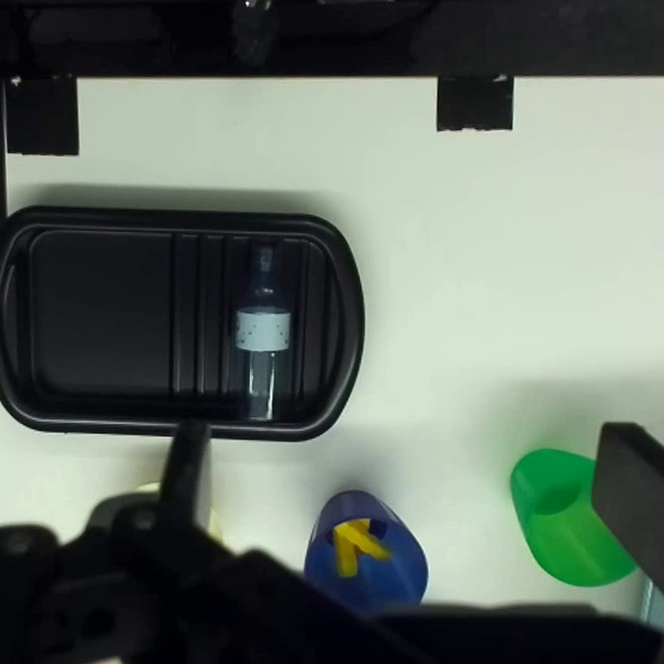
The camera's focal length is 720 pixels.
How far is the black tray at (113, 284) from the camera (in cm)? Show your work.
Real span ≈ 15.1 cm
Edges: (167, 434), (175, 211)
Span in the image = √((175 - 167)² + (434 - 211)²) = 223 px
Depth = focal length · real span / span in the image = 720 · 15.1 / 223 = 48.8 cm
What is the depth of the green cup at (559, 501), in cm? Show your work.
Real span ≈ 9.3 cm
Edges: (538, 450), (594, 585)
Span in the image = √((594 - 538)² + (585 - 450)²) = 146 px
Depth = focal length · real span / span in the image = 720 · 9.3 / 146 = 45.9 cm
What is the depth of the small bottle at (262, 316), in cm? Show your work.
Real span ≈ 11.8 cm
Edges: (259, 420), (265, 246)
Span in the image = √((265 - 259)² + (420 - 246)²) = 174 px
Depth = focal length · real span / span in the image = 720 · 11.8 / 174 = 48.8 cm
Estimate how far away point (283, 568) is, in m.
0.095
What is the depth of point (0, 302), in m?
0.484
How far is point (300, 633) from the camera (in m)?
0.082
